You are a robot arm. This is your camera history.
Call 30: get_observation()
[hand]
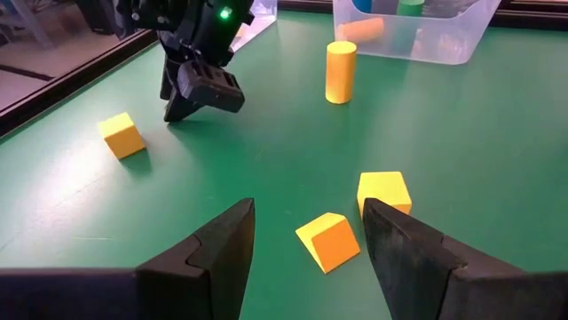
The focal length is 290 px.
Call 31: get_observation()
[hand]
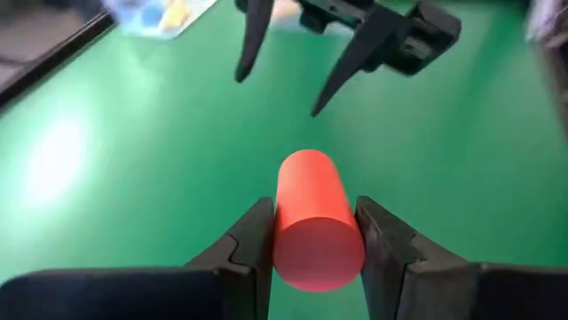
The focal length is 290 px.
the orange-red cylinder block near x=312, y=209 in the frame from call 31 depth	3 inches
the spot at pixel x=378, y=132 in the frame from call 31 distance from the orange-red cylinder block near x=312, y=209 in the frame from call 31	10 inches
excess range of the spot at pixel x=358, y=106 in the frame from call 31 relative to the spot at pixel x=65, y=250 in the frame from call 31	3 inches
